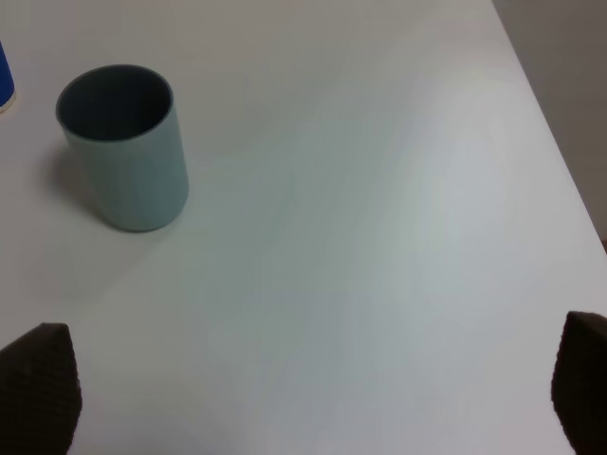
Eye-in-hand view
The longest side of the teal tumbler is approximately 10.9 centimeters.
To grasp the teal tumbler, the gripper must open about 6.2 centimeters.
